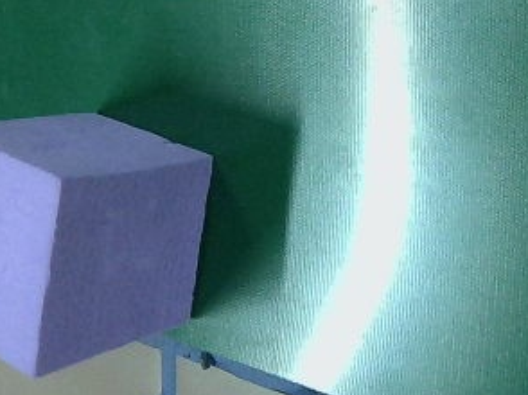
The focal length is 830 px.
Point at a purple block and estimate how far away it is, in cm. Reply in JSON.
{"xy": [67, 216], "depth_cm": 22.6}
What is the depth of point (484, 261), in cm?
22.1
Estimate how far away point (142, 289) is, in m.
0.26
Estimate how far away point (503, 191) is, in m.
0.21
